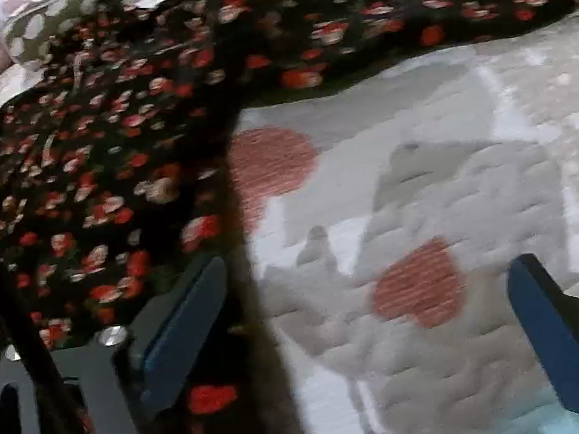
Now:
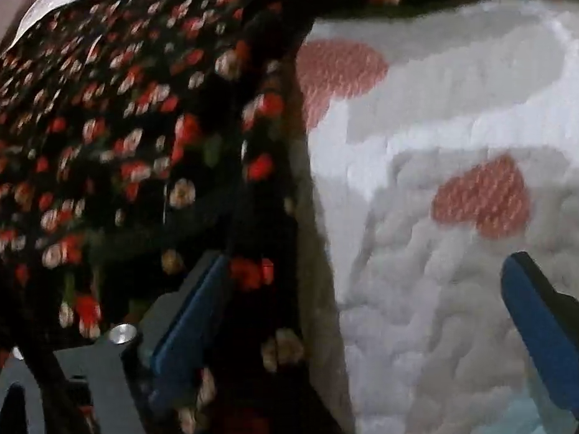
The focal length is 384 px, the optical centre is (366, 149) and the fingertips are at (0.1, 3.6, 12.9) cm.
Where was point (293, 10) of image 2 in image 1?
[218, 108]
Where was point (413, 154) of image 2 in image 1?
[349, 248]
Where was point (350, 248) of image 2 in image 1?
[300, 348]
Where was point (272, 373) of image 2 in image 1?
out of view
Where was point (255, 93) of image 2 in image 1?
[193, 206]
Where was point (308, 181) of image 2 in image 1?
[254, 287]
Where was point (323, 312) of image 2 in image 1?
[284, 406]
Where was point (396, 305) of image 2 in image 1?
[350, 396]
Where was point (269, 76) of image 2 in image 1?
[205, 185]
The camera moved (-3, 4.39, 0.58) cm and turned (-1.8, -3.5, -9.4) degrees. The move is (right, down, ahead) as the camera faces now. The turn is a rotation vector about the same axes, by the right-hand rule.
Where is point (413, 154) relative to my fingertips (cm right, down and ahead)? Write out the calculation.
Match in image 1: (349, 248)
Lens distortion: small
With the camera's turn undone = (349, 248) rotated by (1.8, 3.5, 9.4) degrees = (358, 233)
Parallax in y = 233 - 154 = 79 px
Pixels from centre = 233 - 149 = 84 px
Depth = (focal length * move down - pixels from centre * move ahead) / parallax = (384 * 4.39 - 84 * 0.58) / 79 = (1685.76 - 48.72) / 79 = 1637.04 / 79 = 20.7 cm
Right of the camera = (x - centre x) * depth / focal length = (413 - 366) * 20.7 / 384 = 2.5 cm
Down from the camera = (y - centre y) * depth / focal length = (154 - 149) * 20.7 / 384 = 0.3 cm
From the fingertips = (right, down, depth) - fingertips = (2.5, 0.3, 20.7) - (0.1, 3.6, 12.9) = (2.4, -3.3, 7.8) cm
Between the fingers? no
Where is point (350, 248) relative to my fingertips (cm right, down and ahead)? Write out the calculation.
Match in image 1: (300, 348)
Lens distortion: too large to triangulate
Depth ~ 17.4 cm
Right of the camera = (x - centre x) * depth / focal length = (350 - 366) * 17.4 / 384 = -0.7 cm
Down from the camera = (y - centre y) * depth / focal length = (248 - 149) * 17.4 / 384 = 4.5 cm
From the fingertips = (right, down, depth) - fingertips = (-0.7, 4.5, 17.4) - (0.1, 3.6, 12.9) = (-0.8, 0.9, 4.5) cm
Between the fingers? no
